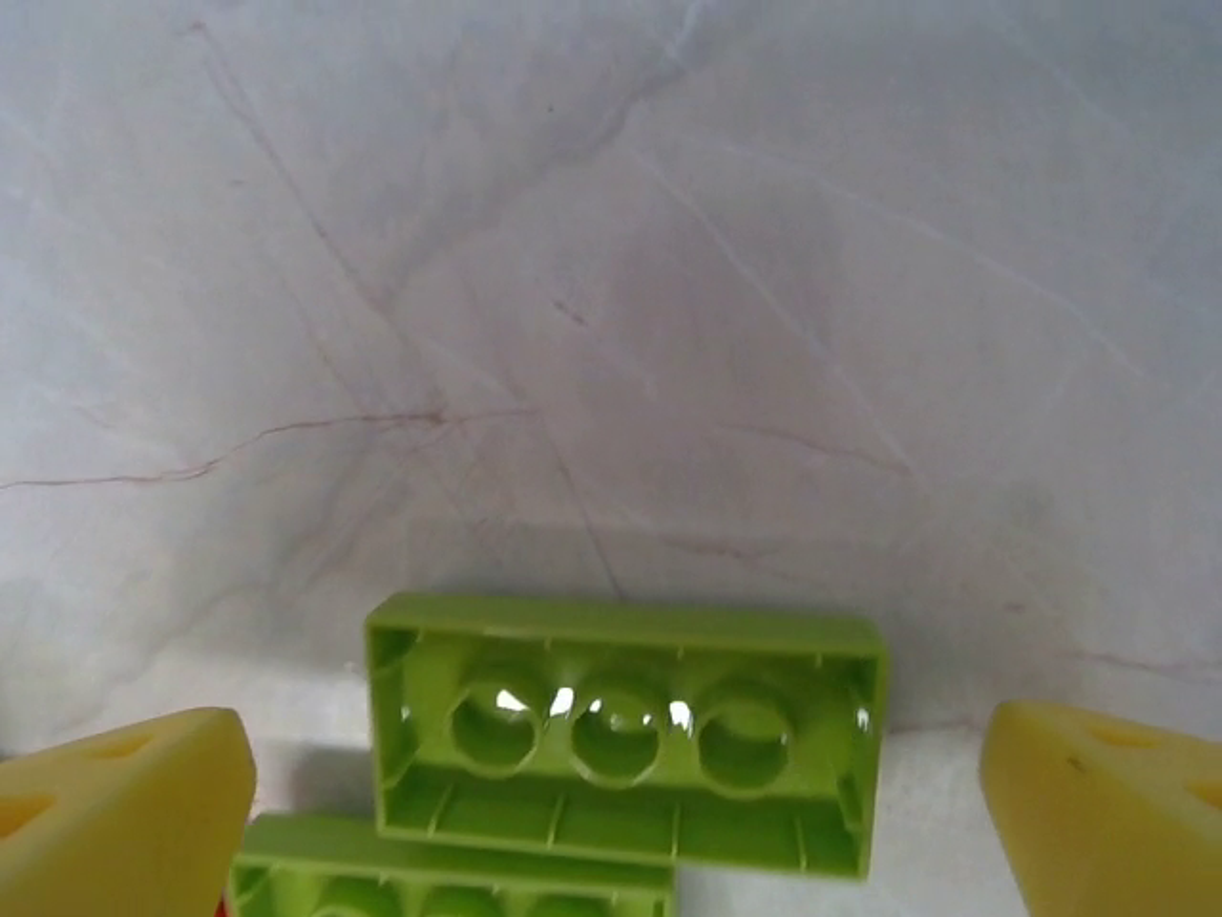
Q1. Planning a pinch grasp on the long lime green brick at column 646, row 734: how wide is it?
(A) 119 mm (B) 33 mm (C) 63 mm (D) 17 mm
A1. B

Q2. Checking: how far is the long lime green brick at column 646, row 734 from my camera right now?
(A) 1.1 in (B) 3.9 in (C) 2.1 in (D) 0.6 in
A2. B

